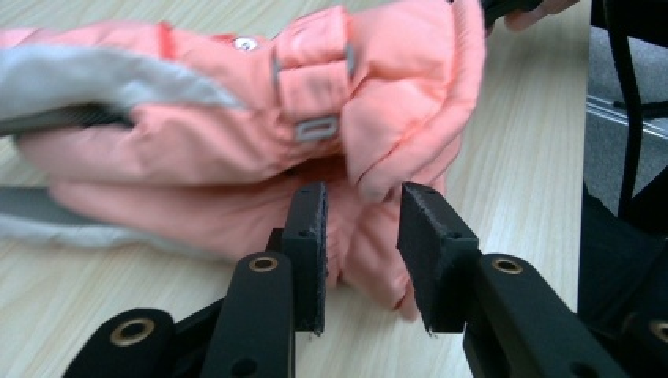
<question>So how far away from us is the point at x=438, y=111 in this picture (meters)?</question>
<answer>Approximately 0.129 meters.</answer>
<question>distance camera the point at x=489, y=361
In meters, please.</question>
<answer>Approximately 0.067 meters.</answer>
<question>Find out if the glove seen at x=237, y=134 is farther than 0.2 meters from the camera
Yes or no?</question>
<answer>No.</answer>
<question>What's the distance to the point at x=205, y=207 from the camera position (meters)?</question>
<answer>Approximately 0.154 meters.</answer>
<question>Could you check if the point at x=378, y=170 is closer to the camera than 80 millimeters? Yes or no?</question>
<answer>No.</answer>
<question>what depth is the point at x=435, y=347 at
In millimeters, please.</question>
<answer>Approximately 154 millimeters.</answer>
